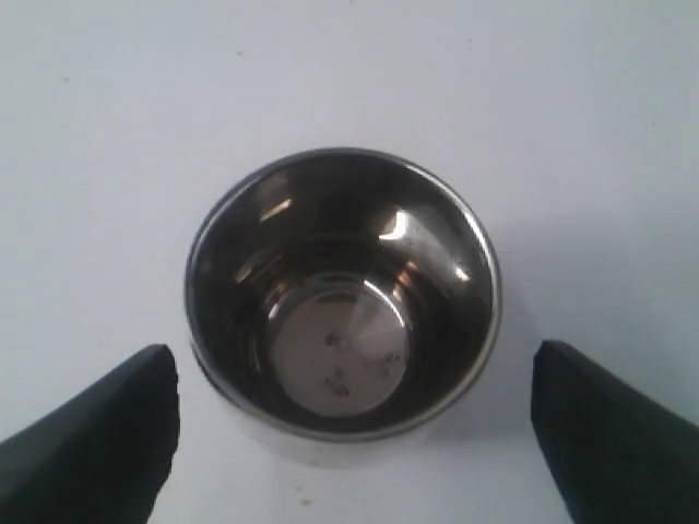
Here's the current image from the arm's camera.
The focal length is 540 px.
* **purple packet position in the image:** No purple packet in this image
